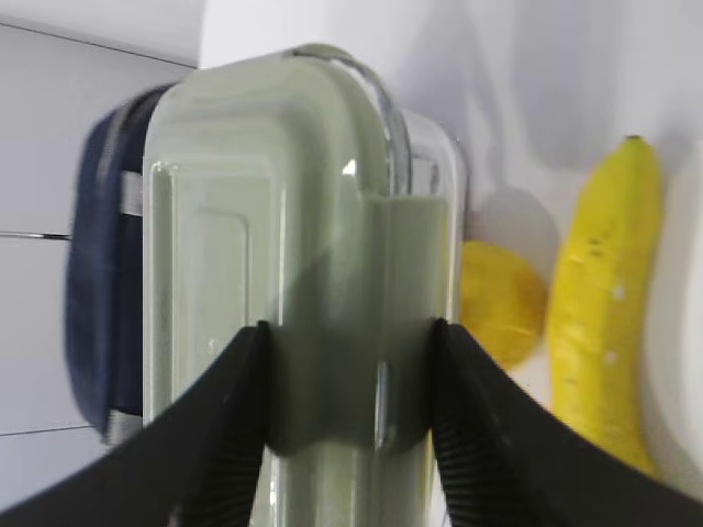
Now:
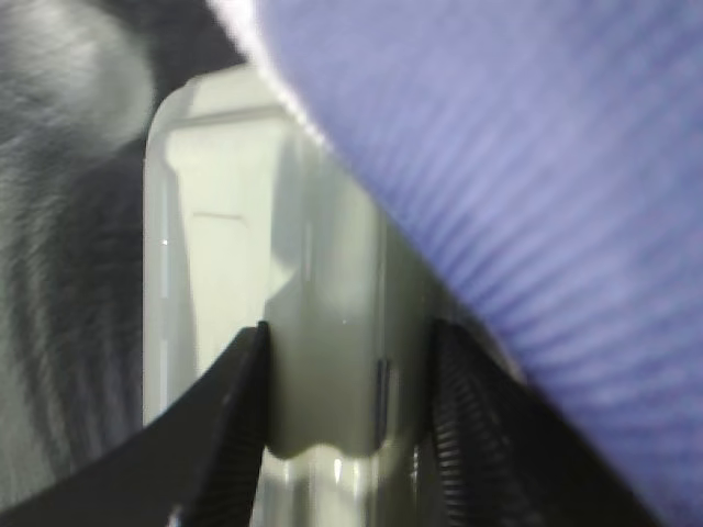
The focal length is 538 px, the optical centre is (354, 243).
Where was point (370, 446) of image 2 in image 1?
moved
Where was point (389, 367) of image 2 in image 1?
moved
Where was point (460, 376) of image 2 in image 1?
on the gripper
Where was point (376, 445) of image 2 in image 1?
moved
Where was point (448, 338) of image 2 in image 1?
on the gripper
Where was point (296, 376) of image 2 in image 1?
moved
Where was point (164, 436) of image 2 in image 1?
on the gripper
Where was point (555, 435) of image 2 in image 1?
on the gripper
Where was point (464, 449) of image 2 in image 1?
on the gripper
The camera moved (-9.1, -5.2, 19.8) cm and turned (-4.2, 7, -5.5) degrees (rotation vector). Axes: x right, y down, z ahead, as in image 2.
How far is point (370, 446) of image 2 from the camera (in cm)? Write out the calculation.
Match in image 1: it moved, so can't triangulate
Depth by eye ~ 9.8 cm
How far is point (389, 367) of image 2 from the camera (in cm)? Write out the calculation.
Match in image 1: it moved, so can't triangulate
Depth by eye ~ 9.8 cm
